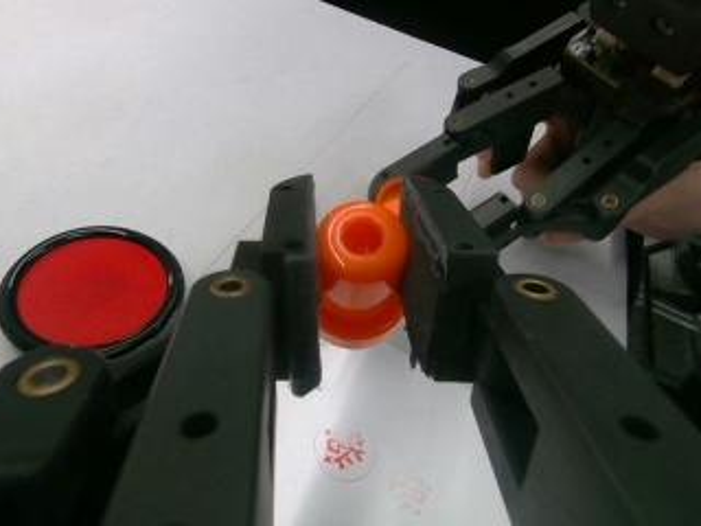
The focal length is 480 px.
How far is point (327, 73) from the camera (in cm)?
37.8
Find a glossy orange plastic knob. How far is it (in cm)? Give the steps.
Position in the image: (360, 231)
Opposite edges: (362, 202), (362, 345)
Apparent size = 345 - 202 = 143 px
True size ~ 3.1 cm
Distance from the camera = focal length * true size / apparent size = 480 * 3.1 / 143 = 10.4 cm
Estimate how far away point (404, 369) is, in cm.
20.7
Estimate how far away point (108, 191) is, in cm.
24.2
